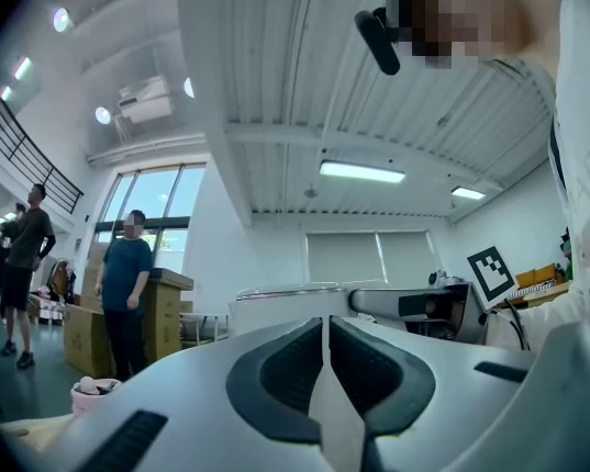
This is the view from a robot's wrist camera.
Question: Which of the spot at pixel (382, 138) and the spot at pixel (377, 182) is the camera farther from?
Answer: the spot at pixel (377, 182)

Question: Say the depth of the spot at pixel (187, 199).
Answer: 3.65 meters

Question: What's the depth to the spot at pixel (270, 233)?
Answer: 3.21 meters

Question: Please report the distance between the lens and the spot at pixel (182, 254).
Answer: 3.12 meters

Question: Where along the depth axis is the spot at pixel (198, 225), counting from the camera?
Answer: 3.06 meters

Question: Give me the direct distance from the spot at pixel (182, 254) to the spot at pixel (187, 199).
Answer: 1.37 meters

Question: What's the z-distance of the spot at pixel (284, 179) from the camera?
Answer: 2.44 meters

